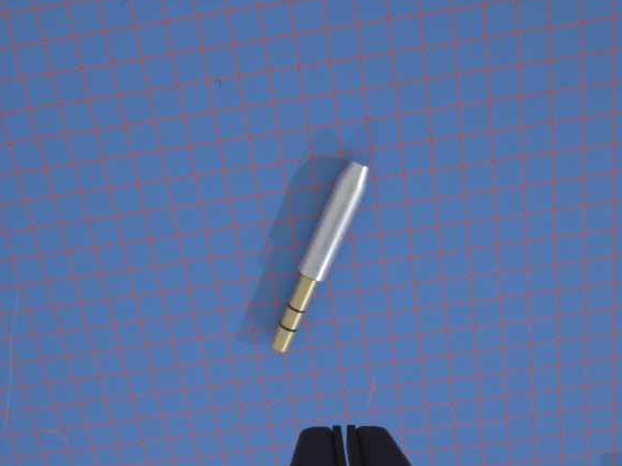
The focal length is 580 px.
sideways offset the spot at pixel [527, 153] vs gripper
Right 69 mm
sideways offset the spot at pixel [3, 273] vs gripper
Left 107 mm
sideways offset the spot at pixel [407, 294] vs gripper
Right 33 mm
Looking down the gripper's axis, how far ahead of the tips is the plug seen at [323, 247]?
91 mm
